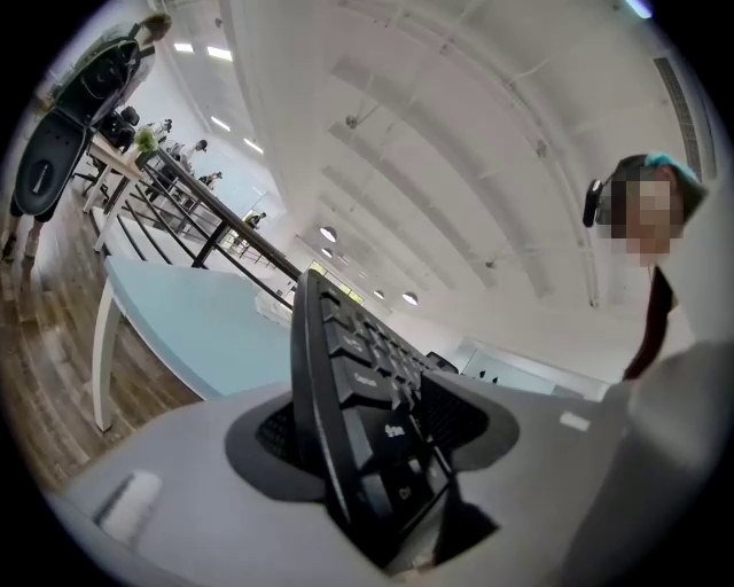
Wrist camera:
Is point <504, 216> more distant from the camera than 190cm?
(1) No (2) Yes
2
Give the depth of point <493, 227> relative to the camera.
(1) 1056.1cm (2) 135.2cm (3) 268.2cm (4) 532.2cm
3
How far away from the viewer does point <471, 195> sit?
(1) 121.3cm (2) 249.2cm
2
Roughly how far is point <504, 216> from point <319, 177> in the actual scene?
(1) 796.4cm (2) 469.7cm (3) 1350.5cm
2
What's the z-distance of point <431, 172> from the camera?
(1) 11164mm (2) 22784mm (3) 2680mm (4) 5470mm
3
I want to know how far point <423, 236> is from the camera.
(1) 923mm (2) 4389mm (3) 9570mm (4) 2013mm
2
